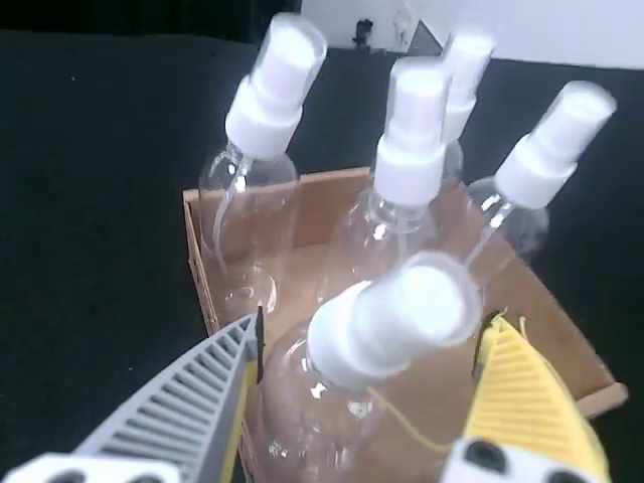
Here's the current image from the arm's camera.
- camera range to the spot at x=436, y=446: 0.221 m
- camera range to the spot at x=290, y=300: 0.258 m
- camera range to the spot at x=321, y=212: 0.271 m
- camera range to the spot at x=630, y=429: 0.244 m
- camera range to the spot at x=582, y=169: 0.382 m
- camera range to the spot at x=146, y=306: 0.237 m
